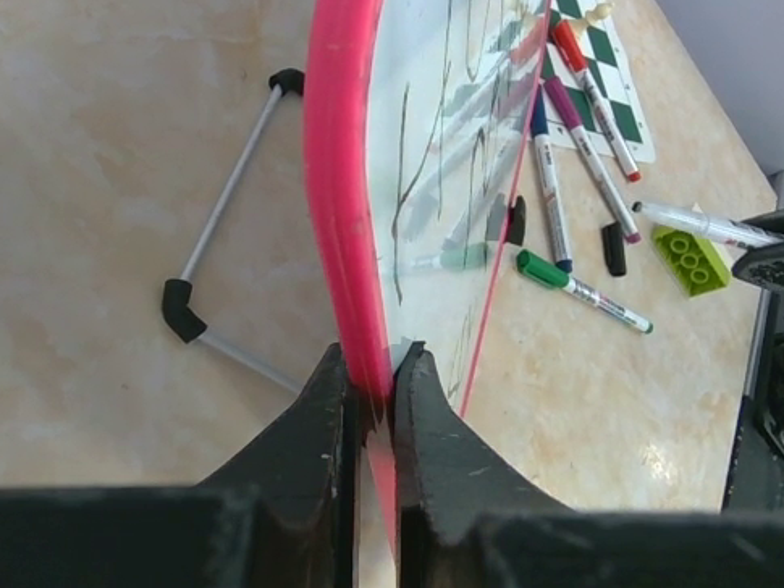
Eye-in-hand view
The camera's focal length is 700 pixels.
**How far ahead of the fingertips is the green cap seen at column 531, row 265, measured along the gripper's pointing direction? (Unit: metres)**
around 0.205 m

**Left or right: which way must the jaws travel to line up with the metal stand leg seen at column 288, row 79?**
left

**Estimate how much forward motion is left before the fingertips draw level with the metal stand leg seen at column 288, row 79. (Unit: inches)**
around 8.8 in

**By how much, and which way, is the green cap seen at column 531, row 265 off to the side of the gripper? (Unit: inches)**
3.8 in right

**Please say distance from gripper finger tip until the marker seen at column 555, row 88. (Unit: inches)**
around 16.9 in

